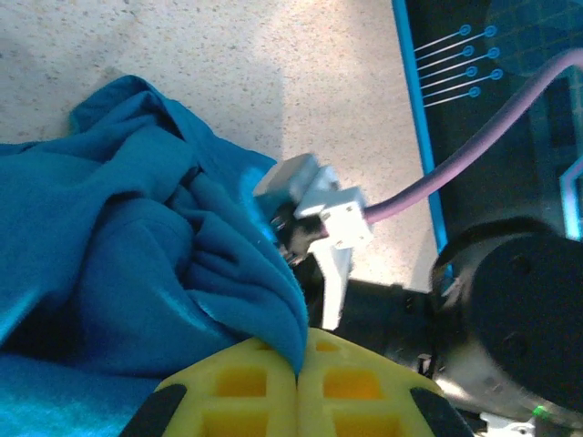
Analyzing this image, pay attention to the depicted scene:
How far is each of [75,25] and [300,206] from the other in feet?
0.80

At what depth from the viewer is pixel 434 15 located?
65.4 centimetres

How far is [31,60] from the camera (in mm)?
244

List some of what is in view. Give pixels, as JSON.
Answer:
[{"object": "bunched t-shirt", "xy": [137, 273]}]

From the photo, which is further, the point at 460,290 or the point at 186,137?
the point at 186,137

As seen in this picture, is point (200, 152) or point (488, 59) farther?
point (488, 59)

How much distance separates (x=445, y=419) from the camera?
54mm

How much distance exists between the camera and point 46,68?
0.818ft

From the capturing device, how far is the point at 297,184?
6.19 inches

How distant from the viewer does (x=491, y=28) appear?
0.60 m

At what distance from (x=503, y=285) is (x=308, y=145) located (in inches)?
13.72

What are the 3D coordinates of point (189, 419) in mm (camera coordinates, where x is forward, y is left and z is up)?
(55, 16, -31)

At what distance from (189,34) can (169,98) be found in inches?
2.79

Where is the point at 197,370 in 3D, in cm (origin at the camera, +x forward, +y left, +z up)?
(6.8, 1.8, -2.9)

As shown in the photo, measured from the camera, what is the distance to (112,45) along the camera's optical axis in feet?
0.93

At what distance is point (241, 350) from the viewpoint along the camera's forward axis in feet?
0.25

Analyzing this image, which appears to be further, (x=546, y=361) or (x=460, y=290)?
(x=460, y=290)

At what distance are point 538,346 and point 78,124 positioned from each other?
0.30m
